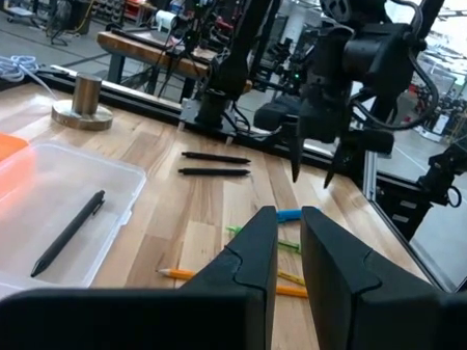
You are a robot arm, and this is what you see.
how far sideways is the black pen @ (89,209) from the tool tip
A. left by 19.8cm B. right by 19.8cm

A. left by 19.8cm

Depth of the black pen @ (89,209) from the viewer?
A. 75.0cm B. 36.4cm

B. 36.4cm

